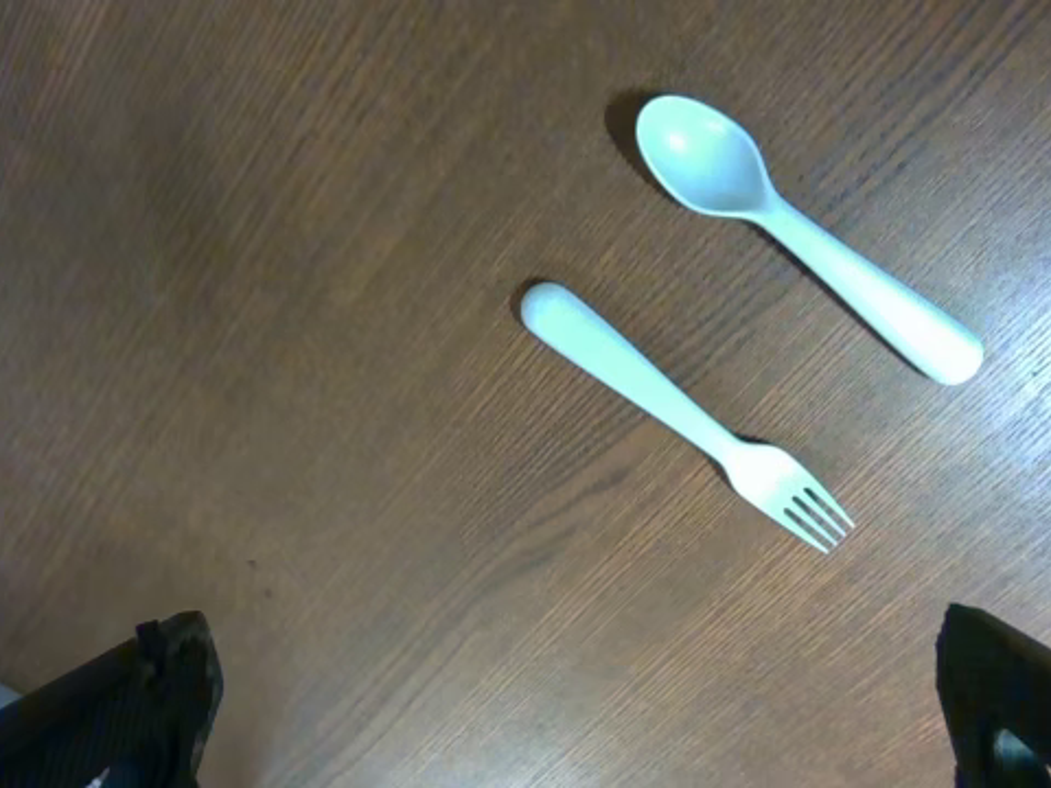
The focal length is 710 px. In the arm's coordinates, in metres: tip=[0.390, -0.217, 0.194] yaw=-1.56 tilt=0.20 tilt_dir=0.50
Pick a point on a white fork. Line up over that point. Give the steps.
White fork: pixel (767, 473)
Going straight down, the gripper lands at: (608, 359)
Error right in the image: about 0.066 m
Error up in the image: about -0.047 m
Image right, in the arm's axes = (cos(yaw), sin(yaw)) = (cos(-1.56), sin(-1.56)) = (0.011, -1.000)
Image up, in the arm's axes = (-sin(yaw), cos(yaw)) = (1.000, 0.011)
Move = error right * image right + error up * image up = 0.066 * (0.011, -1.000) + (-0.047) * (1.000, 0.011) = (-0.046, -0.067) m
New position = tip + move = (0.390, -0.217) + (-0.046, -0.067) = (0.344, -0.284) m
Length of the move = sqrt((-0.046)^2 + (-0.067)^2) = 0.081 m
Already lined up (within 0.02 m)? 0.081 >= 0.02, so no
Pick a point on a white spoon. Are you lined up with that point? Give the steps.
White spoon: pixel (699, 149)
Going straight down, the gripper lands at: (608, 359)
Error right in the image: about 0.031 m
Error up in the image: about 0.080 m
Image right, in the arm's axes = (cos(yaw), sin(yaw)) = (cos(-1.56), sin(-1.56)) = (0.011, -1.000)
Image up, in the arm's axes = (-sin(yaw), cos(yaw)) = (1.000, 0.011)
Move = error right * image right + error up * image up = 0.031 * (0.011, -1.000) + 0.080 * (1.000, 0.011) = (0.080, -0.030) m
New position = tip + move = (0.390, -0.217) + (0.080, -0.030) = (0.470, -0.247) m
Length of the move = sqrt(0.080^2 + (-0.030)^2) = 0.085 m
Lined up (within 0.02 m)? 0.085 >= 0.02, so no
